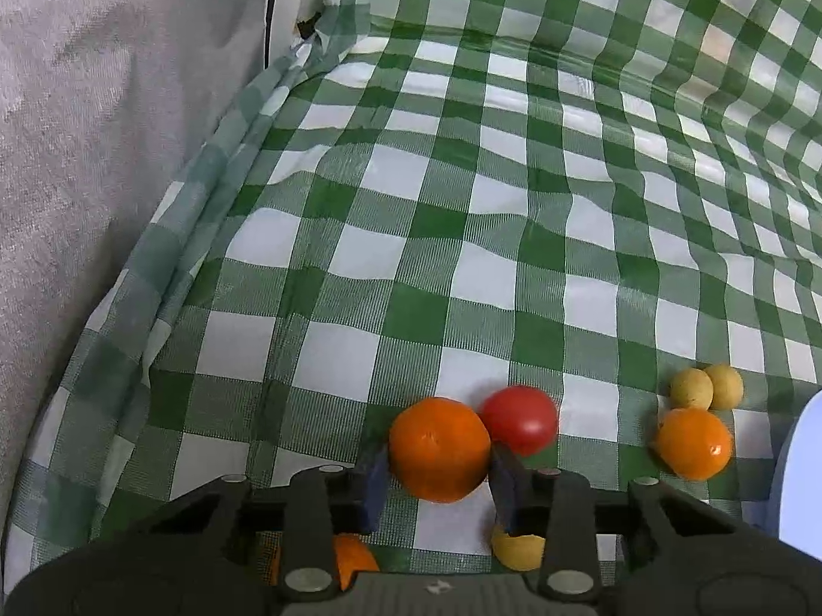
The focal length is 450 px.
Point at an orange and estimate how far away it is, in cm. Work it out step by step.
Pixel: (439, 444)
Endpoints: (439, 397), (439, 502)
Span in the image = 502 - 397 = 105 px
Actual span ≈ 3.5 cm
Depth = focal length × actual span / span in the image = 450 × 3.5 / 105 = 15.0 cm
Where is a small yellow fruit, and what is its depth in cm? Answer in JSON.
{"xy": [692, 390], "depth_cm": 20.6}
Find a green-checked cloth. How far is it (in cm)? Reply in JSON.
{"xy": [579, 171], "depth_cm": 27.7}
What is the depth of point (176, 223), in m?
0.18
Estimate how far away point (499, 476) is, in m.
0.12
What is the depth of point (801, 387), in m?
0.24
